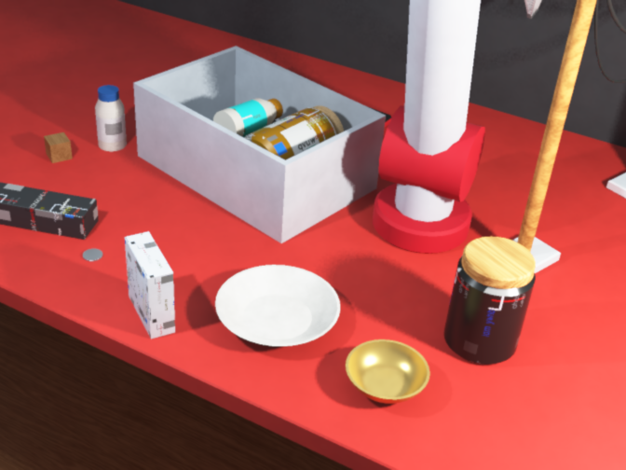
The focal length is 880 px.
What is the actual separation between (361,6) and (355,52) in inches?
3.49

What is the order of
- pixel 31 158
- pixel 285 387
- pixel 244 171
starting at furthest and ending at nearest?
pixel 31 158 → pixel 244 171 → pixel 285 387

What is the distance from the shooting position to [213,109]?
4.544 ft

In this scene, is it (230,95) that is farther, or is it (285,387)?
(230,95)

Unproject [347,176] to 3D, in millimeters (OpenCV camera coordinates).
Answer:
(47, -80, 1211)

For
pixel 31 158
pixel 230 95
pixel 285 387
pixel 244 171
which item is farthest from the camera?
pixel 230 95

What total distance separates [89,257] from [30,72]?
55.5 centimetres

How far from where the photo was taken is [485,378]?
981 mm

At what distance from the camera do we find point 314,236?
1.179 m

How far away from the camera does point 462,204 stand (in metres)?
1.202

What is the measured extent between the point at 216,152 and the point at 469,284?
411 millimetres

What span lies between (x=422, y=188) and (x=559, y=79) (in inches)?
8.83

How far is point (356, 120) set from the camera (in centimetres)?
124.7

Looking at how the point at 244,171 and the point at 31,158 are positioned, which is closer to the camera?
the point at 244,171

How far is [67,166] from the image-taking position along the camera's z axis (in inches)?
50.42

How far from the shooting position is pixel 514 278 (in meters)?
0.927

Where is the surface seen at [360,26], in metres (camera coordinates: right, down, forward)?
(0.084, -0.370, 1.563)

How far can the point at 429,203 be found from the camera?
3.761 ft

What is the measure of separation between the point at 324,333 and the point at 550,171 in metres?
0.343

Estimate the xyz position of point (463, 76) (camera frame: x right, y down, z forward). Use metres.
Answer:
(0.173, -0.183, 1.014)

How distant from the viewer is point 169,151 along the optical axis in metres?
1.256

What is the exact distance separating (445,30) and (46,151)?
648mm
